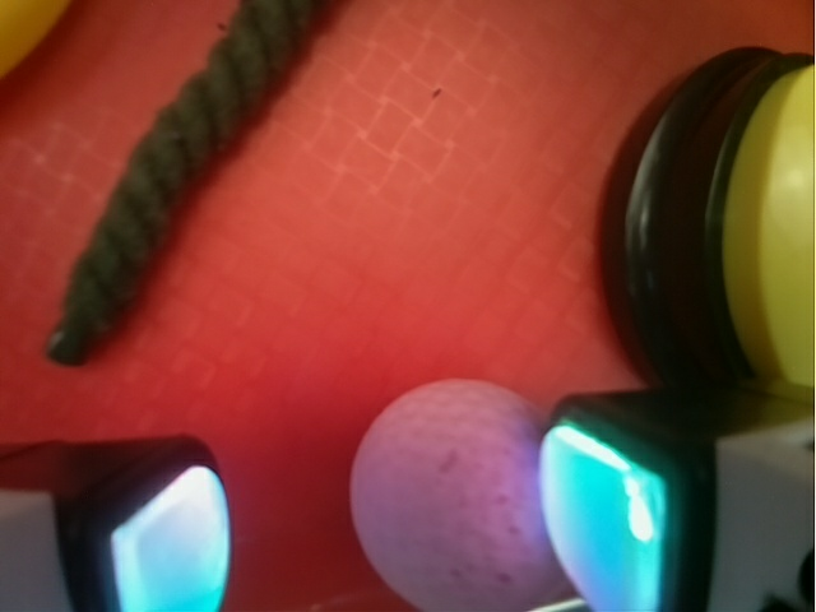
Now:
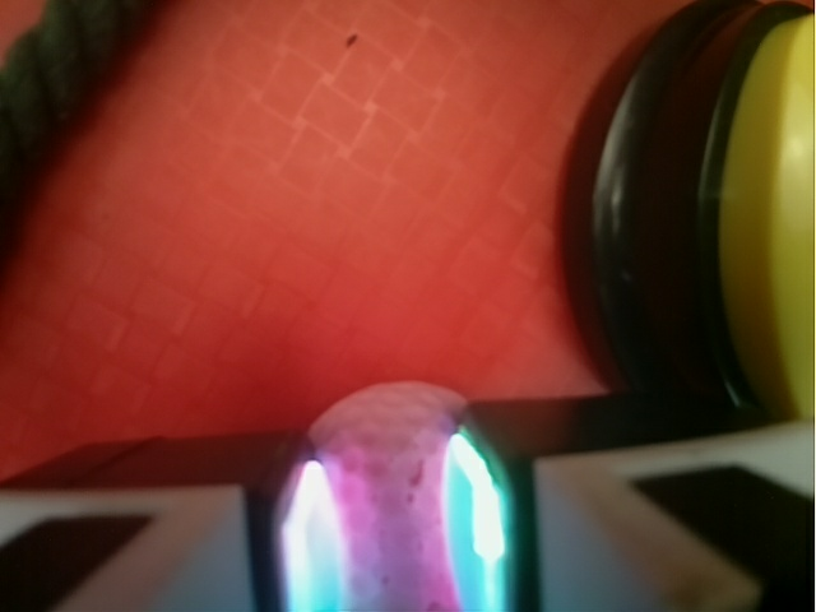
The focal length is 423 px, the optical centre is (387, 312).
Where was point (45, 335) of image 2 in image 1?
[190, 313]
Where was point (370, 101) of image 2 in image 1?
[449, 139]
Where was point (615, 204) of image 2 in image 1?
[643, 223]
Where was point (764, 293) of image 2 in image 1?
[755, 290]
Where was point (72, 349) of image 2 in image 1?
[210, 325]
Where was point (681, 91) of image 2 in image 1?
[698, 134]
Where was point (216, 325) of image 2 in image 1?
[323, 310]
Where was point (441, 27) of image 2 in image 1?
[506, 82]
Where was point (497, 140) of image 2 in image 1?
[549, 171]
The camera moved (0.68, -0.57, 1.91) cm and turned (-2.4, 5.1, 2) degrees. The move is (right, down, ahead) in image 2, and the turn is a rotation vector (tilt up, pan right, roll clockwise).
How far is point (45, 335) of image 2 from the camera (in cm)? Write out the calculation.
Same point in image 1: (190, 313)
Lens distortion: too large to triangulate
Estimated depth ≈ 6.6 cm
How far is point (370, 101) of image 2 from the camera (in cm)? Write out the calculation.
Same point in image 1: (449, 139)
Lens distortion: small
Without the rotation = (449, 139) rotated by (2.4, -5.1, -2) degrees = (405, 118)
Parallax in x = 405 - 370 = 35 px
Pixels from centre = 405 - 387 = 18 px
Depth = (focal length × move right - pixels from centre × move ahead) / parallax = (423 × 0.68 - 18 × 1.91) / 35 = (287.64 - 34.38) / 35 = 253.26 / 35 = 7.2 cm
